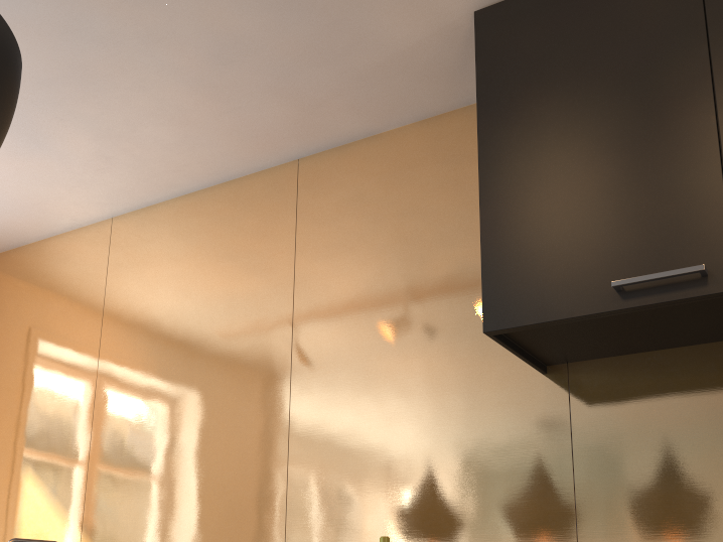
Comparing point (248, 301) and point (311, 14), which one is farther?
point (248, 301)

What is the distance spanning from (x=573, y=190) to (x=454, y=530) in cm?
113

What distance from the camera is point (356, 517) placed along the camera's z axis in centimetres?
301

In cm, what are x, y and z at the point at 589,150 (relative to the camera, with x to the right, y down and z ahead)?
(62, -32, 250)

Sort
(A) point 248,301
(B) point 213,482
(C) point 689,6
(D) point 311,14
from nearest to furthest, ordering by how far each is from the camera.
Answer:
(C) point 689,6
(D) point 311,14
(B) point 213,482
(A) point 248,301

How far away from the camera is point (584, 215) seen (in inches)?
96.0

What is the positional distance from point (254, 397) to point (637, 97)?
1.77 meters

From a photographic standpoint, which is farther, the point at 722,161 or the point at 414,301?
the point at 414,301

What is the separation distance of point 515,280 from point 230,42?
128cm

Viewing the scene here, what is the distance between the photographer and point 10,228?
4.35m

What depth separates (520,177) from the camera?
8.48ft

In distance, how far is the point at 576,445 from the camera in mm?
2708

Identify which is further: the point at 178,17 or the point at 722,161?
the point at 178,17

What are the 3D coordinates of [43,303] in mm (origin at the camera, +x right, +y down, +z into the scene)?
(-1549, 158, 4305)

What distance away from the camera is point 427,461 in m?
2.95

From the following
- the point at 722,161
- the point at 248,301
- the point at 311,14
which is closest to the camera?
the point at 722,161

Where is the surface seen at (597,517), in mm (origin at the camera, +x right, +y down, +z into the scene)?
(701, 729, 2599)

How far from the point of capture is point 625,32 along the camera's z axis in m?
2.57

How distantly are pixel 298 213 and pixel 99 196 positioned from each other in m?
1.03

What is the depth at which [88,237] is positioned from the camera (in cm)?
429

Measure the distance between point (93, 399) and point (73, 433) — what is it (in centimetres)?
18

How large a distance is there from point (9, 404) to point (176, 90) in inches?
74.1

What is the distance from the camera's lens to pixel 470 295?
3.08 meters
